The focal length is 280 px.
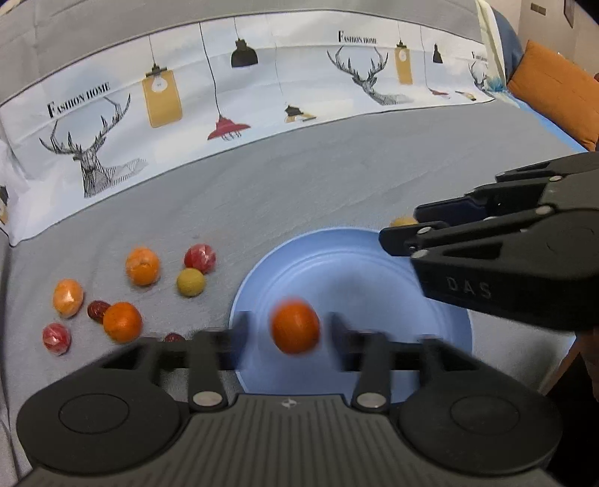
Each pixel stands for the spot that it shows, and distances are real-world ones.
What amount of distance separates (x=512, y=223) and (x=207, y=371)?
4.67 inches

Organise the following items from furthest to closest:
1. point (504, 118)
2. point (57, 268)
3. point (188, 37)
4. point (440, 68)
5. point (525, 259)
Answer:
point (440, 68) > point (504, 118) > point (188, 37) > point (57, 268) > point (525, 259)

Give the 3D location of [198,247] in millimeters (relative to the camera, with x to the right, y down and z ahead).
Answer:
(-91, -3, 262)

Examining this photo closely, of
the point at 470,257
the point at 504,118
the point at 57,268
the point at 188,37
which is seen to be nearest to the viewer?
the point at 470,257

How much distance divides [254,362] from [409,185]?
30.0 centimetres

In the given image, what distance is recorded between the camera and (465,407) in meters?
0.050

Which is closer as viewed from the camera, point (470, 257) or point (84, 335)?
point (470, 257)

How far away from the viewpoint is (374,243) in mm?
262

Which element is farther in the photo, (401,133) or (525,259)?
(401,133)

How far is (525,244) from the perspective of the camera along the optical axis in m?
0.067

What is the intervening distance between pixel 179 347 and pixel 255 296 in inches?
5.51

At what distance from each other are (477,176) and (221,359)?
1.511ft

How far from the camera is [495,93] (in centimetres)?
76.8

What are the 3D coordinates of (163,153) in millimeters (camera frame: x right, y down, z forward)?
(-217, -162, 416)

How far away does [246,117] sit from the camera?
47.5 cm

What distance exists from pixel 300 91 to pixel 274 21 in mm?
169

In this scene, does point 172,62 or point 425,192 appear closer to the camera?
point 425,192

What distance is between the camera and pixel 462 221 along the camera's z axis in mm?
143

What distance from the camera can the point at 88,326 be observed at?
0.219 m

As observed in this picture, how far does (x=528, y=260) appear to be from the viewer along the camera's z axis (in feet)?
0.199

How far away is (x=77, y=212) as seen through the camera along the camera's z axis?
33.4 cm

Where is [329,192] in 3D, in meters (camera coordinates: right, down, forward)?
(0.047, -0.072, 0.341)

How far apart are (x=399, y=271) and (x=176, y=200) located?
0.282m
